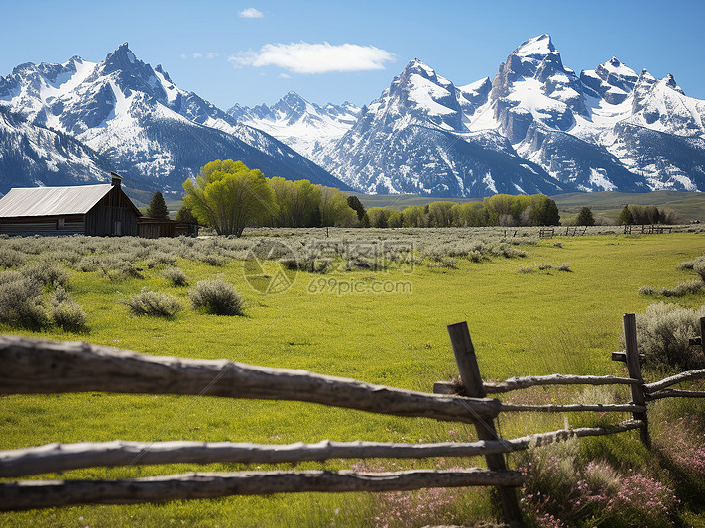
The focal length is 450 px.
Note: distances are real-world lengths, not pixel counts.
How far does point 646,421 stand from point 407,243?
34931 millimetres

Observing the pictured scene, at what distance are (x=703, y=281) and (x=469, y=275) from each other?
10397 mm

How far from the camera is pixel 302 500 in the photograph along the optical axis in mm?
4856

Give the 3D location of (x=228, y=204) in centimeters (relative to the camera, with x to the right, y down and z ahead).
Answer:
(-1603, -766, 5676)

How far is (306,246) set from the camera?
108 feet

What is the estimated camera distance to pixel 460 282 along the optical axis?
24.0m

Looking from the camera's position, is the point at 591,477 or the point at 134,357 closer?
the point at 134,357

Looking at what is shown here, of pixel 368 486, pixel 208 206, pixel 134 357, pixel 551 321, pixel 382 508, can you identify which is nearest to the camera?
pixel 134 357

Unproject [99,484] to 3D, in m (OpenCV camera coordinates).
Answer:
(-1.49, 1.30, 2.54)

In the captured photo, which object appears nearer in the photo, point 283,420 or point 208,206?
point 283,420

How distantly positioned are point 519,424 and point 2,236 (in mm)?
50256

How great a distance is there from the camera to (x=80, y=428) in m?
6.09

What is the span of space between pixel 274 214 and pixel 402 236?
716 inches

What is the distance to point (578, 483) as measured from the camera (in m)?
5.01

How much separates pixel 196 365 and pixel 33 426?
5.23 meters

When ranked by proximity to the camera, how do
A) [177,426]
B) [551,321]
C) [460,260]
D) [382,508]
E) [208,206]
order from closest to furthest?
[382,508] < [177,426] < [551,321] < [460,260] < [208,206]

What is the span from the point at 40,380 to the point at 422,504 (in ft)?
12.3

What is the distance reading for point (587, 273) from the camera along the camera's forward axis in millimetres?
26444

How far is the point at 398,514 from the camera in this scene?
14.2ft

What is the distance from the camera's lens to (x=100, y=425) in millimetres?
6250

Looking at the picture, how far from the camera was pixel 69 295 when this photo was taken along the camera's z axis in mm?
13412

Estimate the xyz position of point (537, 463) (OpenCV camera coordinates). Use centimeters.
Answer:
(200, 217, 495)

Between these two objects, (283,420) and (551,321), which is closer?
(283,420)
